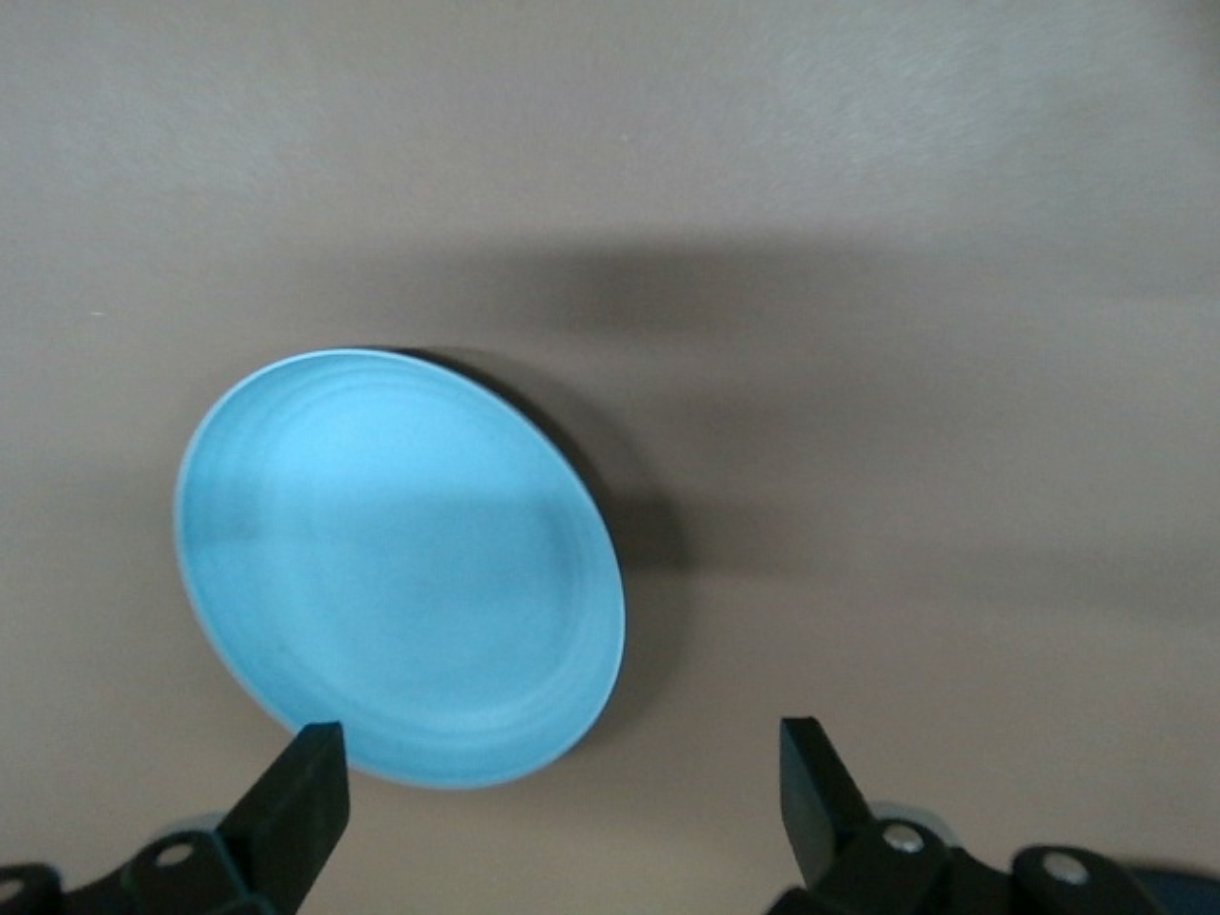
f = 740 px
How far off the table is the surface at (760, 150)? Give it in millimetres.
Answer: 0
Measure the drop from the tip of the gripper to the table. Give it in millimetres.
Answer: 141
